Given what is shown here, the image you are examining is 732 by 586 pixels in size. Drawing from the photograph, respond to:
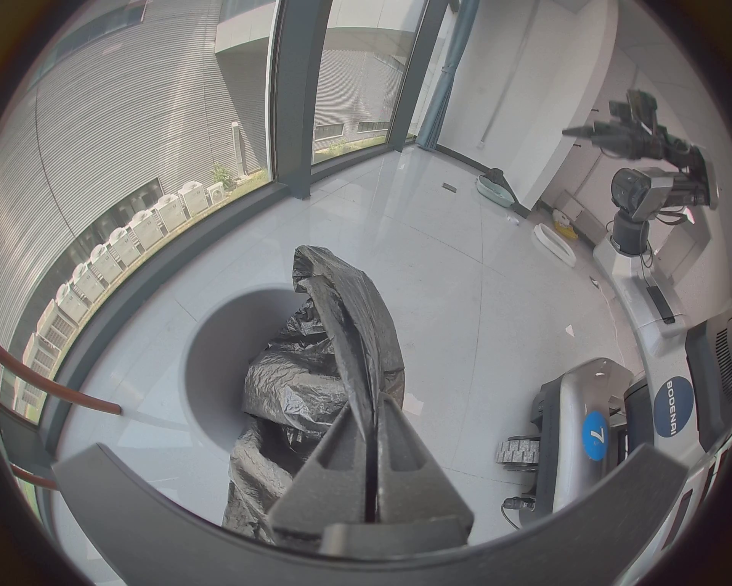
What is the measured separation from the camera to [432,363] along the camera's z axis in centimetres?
49.0

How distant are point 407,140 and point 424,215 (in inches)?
75.35

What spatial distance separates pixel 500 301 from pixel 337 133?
131.1 cm

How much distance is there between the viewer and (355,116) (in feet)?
3.511

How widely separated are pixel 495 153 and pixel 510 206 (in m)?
1.275

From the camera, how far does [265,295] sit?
0.833 feet

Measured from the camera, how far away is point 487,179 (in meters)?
1.632

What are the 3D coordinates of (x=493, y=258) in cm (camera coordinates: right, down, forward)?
(63.4, -17.9, 87.3)

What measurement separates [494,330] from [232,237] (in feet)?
3.212

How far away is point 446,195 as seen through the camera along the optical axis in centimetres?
123.4

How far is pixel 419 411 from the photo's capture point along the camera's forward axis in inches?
16.16

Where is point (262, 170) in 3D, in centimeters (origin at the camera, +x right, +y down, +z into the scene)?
(-44.9, -54.0, 71.8)

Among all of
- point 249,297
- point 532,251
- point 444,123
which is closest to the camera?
point 249,297

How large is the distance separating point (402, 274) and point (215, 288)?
1.930ft

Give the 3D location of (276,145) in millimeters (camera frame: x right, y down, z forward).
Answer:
(-376, -626, 667)

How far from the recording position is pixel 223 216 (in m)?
0.608

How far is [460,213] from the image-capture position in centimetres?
110.4

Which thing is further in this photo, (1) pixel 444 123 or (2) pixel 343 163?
(1) pixel 444 123

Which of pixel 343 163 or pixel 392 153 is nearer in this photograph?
pixel 343 163

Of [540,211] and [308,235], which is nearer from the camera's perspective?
[308,235]

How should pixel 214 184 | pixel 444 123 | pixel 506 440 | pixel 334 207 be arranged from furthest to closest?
pixel 444 123, pixel 334 207, pixel 214 184, pixel 506 440

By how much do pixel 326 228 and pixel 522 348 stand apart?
2.791ft

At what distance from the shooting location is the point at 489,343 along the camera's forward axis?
56.0 centimetres
